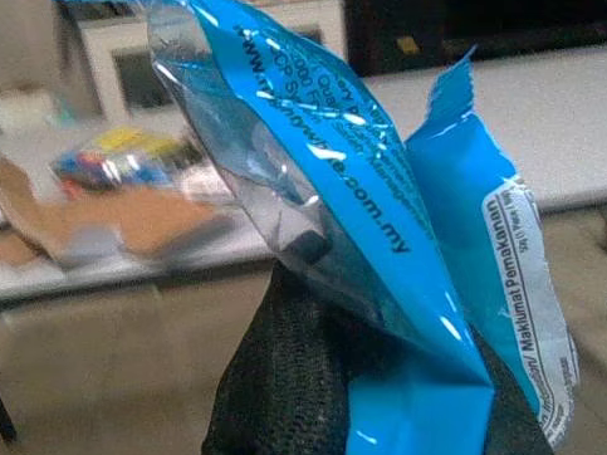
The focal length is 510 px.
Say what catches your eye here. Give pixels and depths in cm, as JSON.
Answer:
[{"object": "blue snack wrapper", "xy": [404, 270], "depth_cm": 6.1}]

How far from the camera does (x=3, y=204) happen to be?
0.420m

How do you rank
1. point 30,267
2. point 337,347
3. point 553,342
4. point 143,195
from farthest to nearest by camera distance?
point 143,195 → point 30,267 → point 553,342 → point 337,347

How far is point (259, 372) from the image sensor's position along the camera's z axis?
0.062m

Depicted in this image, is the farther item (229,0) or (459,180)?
(459,180)

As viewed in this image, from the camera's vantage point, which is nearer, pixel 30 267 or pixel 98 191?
pixel 30 267

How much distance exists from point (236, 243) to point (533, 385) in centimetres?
32.0

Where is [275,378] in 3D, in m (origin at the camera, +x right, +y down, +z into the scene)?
(-0.003, 0.018, 0.061)

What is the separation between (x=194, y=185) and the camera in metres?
0.498

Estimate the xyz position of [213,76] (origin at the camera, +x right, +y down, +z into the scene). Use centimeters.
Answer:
(-1.2, -2.1, 6.9)

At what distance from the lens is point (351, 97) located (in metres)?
0.083

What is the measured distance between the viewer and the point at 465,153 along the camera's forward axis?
10.9cm

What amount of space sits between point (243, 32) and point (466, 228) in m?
0.062

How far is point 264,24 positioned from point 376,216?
0.035 m

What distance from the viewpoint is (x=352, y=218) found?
63 mm

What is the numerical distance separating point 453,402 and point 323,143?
37 mm

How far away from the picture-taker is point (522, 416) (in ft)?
0.202

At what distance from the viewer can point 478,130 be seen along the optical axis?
113 mm
